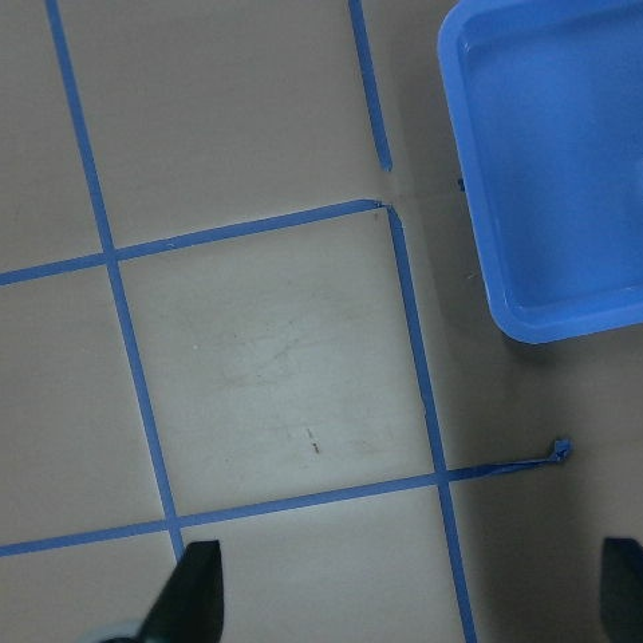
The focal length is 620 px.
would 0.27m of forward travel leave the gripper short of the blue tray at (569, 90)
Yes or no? yes
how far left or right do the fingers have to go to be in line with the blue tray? Roughly 0.145m to the right for the blue tray.
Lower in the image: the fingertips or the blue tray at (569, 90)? The fingertips are lower in the image.
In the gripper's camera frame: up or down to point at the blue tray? In the picture, up.
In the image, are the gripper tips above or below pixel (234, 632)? In the image, the gripper tips are above pixel (234, 632).
